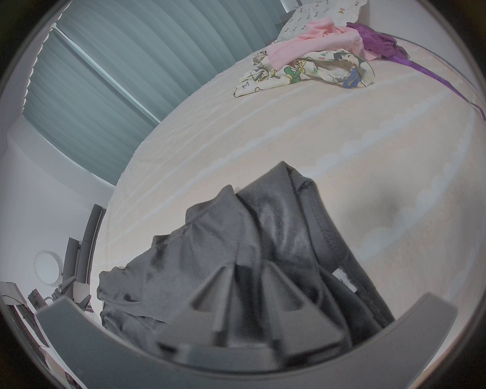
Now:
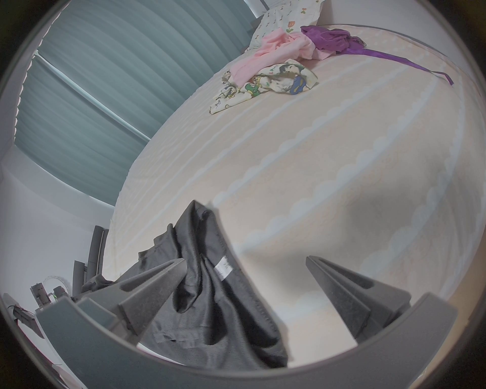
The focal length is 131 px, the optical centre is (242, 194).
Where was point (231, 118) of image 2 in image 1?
[264, 103]
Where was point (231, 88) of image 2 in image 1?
[263, 71]
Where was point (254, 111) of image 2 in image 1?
[296, 98]
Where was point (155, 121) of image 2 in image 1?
[168, 104]
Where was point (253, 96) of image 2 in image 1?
[291, 82]
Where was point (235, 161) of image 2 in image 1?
[273, 155]
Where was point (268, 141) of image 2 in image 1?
[324, 136]
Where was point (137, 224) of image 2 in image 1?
[133, 214]
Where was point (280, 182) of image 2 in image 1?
[349, 198]
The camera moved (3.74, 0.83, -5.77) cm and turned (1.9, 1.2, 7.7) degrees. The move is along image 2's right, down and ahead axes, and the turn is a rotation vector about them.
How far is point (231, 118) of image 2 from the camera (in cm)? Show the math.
Same point in image 1: (264, 103)
Lens distortion: too large to triangulate
Estimated depth ≈ 26.7 cm
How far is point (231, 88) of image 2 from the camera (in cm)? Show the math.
Same point in image 1: (263, 71)
Lens distortion: too large to triangulate
Estimated depth ≈ 31.3 cm
